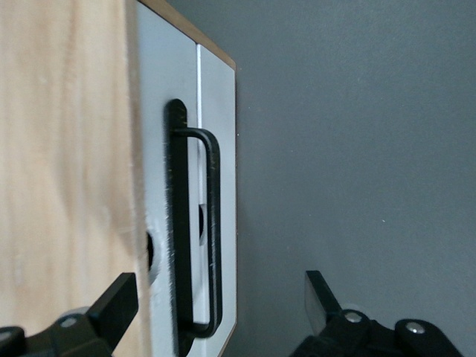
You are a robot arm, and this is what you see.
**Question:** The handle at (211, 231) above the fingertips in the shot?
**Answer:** yes

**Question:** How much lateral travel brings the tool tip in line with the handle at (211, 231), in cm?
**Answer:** 1.2 cm left

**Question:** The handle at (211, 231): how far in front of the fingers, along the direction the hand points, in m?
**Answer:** 0.057 m

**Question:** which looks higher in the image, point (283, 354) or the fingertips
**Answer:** the fingertips

